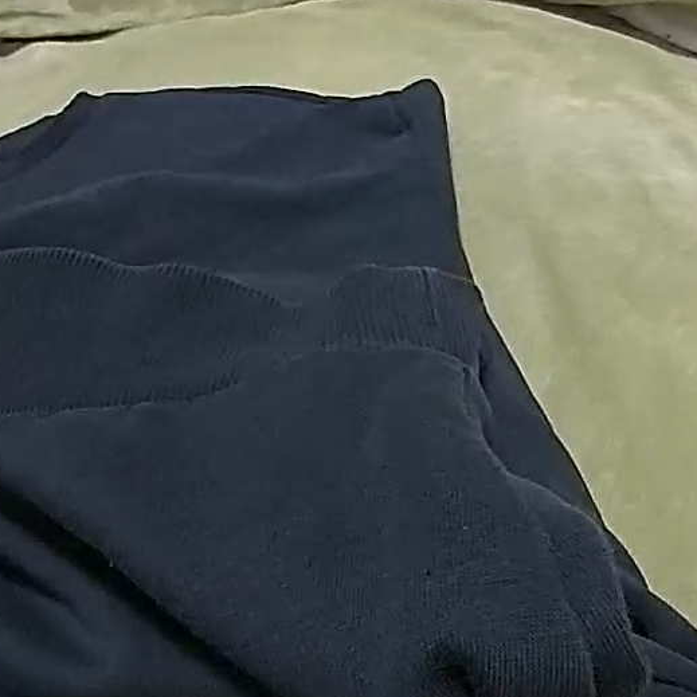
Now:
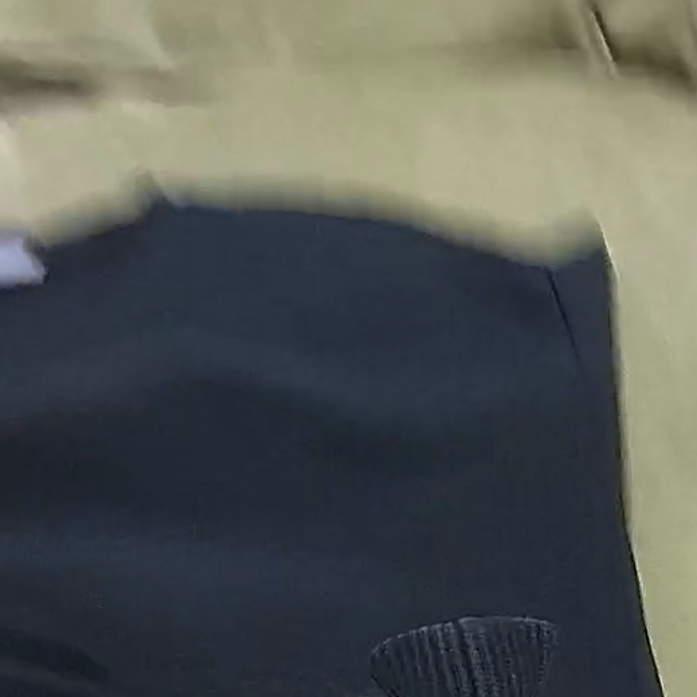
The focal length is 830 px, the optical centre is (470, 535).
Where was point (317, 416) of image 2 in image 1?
[231, 197]
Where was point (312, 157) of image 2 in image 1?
[206, 68]
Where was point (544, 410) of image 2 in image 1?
[394, 178]
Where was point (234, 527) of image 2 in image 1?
[177, 260]
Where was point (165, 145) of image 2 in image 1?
[83, 75]
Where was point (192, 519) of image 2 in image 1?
[146, 259]
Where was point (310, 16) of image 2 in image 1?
out of view
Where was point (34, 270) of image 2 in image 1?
out of view
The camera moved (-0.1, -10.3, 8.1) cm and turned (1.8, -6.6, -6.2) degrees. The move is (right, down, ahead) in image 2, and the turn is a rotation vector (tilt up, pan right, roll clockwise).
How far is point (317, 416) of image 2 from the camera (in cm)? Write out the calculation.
In image 1: (231, 197)
Lens distortion: too large to triangulate
Estimated depth ≈ 24.6 cm
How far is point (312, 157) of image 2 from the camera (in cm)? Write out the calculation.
In image 1: (206, 68)
Lens distortion: too large to triangulate
Estimated depth ≈ 39.7 cm
